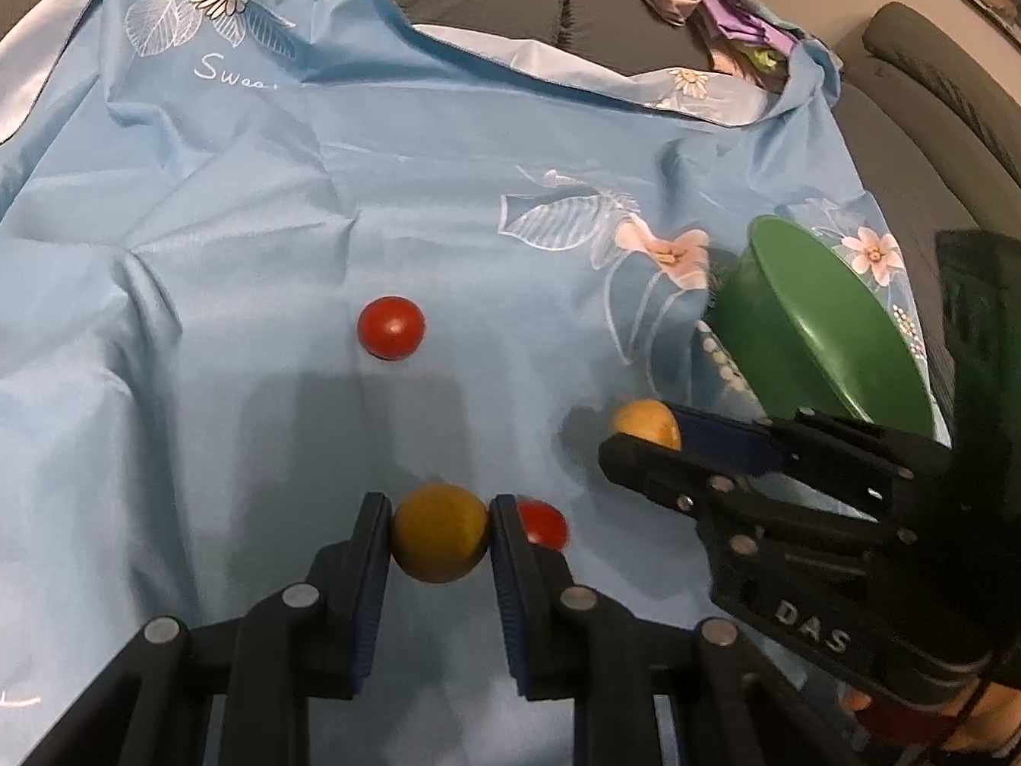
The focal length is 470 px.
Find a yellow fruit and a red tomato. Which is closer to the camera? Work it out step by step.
Yellow fruit: pixel (437, 520), depth: about 10.5 cm
Red tomato: pixel (391, 325), depth: about 19.1 cm
Compare the depths: 10.5 < 19.1
Answer: yellow fruit
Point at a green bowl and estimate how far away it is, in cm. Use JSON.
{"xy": [788, 284], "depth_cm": 29.4}
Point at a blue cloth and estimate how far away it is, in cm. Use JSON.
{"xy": [112, 404], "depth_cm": 12.8}
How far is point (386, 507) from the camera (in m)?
0.111
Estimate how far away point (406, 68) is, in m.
0.388
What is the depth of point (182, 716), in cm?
5.0
